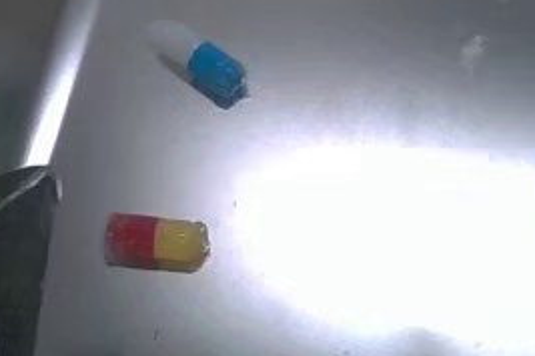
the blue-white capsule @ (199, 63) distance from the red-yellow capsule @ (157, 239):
0.04 meters
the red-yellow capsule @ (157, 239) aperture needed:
0.01 meters
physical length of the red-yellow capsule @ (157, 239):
0.02 meters
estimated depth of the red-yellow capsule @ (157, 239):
0.15 meters
